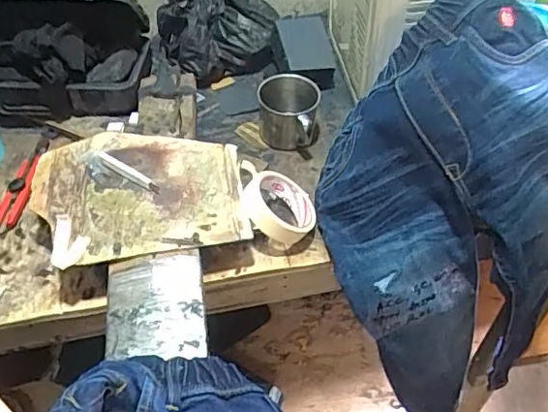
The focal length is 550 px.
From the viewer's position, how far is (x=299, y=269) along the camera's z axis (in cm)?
65.7

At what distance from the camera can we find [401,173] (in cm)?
60.2

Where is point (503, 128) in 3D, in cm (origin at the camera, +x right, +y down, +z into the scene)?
(21.7, -7.3, 52.2)

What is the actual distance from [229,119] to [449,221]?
1.217 feet

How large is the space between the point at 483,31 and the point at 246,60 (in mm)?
404

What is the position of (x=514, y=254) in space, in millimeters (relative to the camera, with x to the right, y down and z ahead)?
(236, 47, 546)

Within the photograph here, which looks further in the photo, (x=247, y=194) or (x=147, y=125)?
(x=147, y=125)

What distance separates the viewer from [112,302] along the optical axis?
56.8cm

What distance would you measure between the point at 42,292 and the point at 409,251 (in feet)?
1.36

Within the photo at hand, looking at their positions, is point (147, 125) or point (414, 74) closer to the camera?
point (414, 74)

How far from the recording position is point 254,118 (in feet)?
2.64

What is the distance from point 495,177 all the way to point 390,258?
0.14 metres

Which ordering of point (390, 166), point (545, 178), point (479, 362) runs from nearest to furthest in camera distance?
1. point (545, 178)
2. point (390, 166)
3. point (479, 362)

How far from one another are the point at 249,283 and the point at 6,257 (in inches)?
11.67

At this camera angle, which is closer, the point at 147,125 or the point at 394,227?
the point at 394,227

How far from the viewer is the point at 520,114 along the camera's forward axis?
20.48 inches

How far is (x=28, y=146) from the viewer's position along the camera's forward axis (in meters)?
0.81

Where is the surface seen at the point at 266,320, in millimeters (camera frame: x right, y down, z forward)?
(-20, 307, 1505)

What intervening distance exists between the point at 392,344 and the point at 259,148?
31.8 cm

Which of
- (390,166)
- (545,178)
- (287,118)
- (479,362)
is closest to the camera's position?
(545,178)

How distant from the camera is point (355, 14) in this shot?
762 millimetres

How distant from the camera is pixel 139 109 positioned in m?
0.79

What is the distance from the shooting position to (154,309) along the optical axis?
0.56 metres
